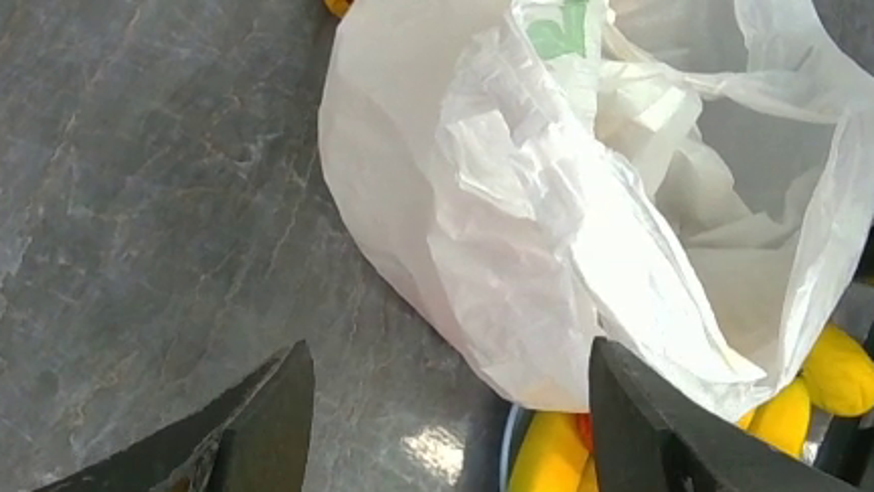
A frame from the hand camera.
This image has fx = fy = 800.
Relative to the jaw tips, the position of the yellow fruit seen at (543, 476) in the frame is lower.
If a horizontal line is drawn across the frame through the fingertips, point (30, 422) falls below it.
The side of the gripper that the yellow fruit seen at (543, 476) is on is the right.
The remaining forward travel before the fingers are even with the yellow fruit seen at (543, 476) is 90 mm.
